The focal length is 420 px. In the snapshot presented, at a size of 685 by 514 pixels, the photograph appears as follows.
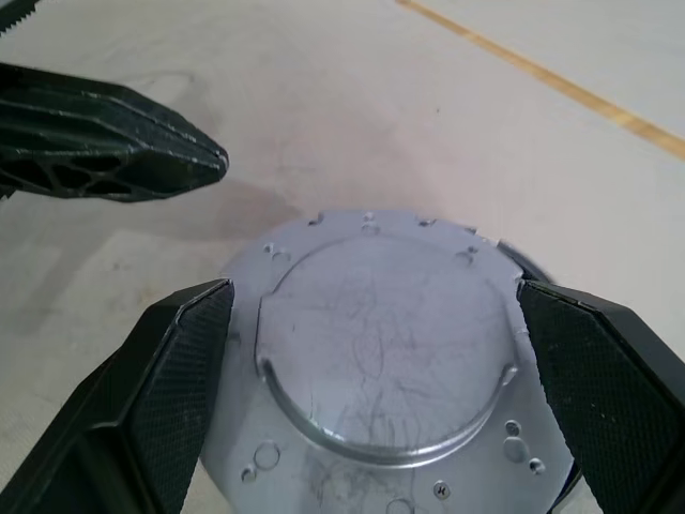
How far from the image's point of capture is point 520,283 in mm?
102

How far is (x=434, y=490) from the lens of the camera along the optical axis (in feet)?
0.25

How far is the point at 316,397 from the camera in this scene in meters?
0.08

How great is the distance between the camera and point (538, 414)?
8.5 cm

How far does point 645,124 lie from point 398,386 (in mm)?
211

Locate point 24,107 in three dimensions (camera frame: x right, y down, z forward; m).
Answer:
(-0.072, -0.035, 0.097)

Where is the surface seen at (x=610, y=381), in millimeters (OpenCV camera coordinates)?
(44, 20, 67)

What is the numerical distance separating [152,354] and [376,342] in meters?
0.05

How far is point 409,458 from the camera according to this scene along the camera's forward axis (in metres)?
0.08

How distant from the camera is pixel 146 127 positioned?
0.338 ft

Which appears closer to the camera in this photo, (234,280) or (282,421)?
(282,421)

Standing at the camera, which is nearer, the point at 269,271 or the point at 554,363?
the point at 554,363

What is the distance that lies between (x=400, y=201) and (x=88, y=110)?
0.12 meters

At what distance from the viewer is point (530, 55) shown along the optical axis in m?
0.26

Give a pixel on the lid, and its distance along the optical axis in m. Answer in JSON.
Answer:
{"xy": [392, 353], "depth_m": 0.090}

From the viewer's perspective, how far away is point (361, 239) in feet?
0.37

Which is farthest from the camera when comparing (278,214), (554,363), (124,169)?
(278,214)

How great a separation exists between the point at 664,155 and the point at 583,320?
6.78 inches
